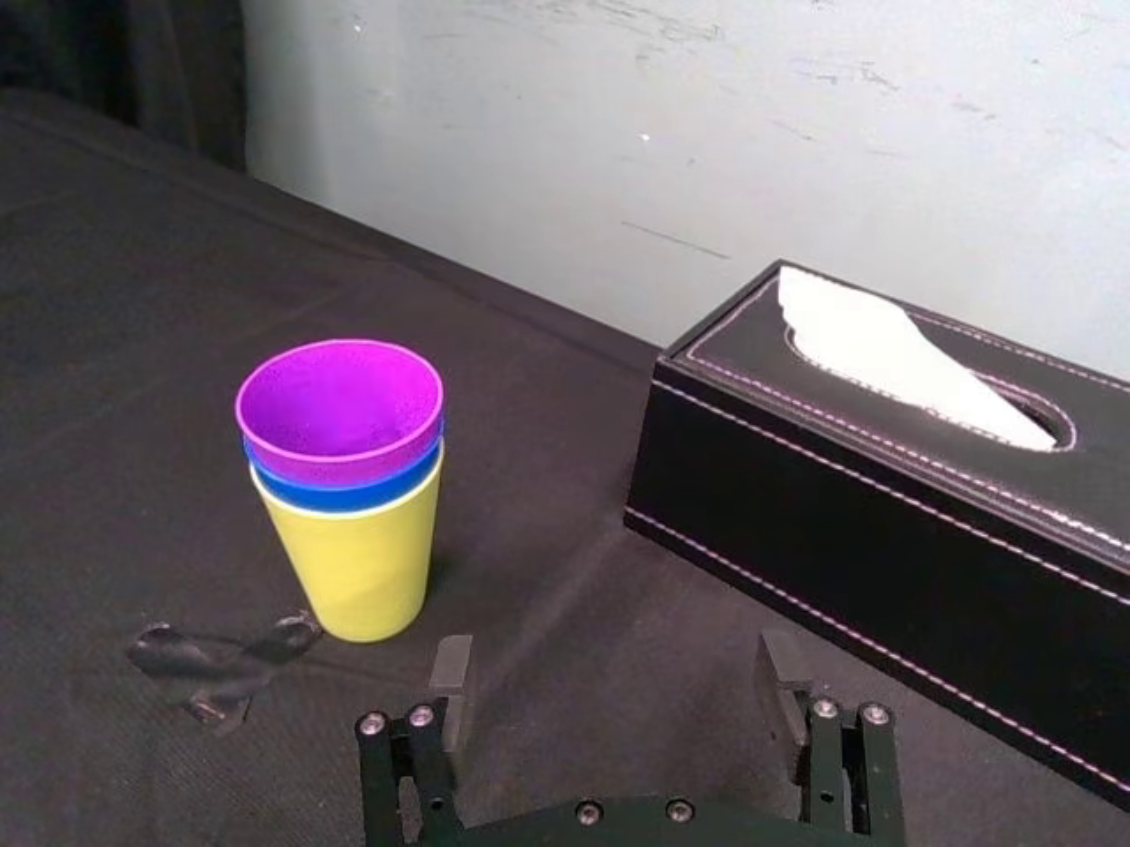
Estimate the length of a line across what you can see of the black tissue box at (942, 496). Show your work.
Actual span: about 15.0 cm
Edge pixels: (854, 652), (1026, 350)
Span in the image = sqrt((1026 - 854)^2 + (652 - 350)^2) = 348 px
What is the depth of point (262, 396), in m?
0.224
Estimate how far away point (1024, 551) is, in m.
0.219
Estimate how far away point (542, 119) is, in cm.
71.6
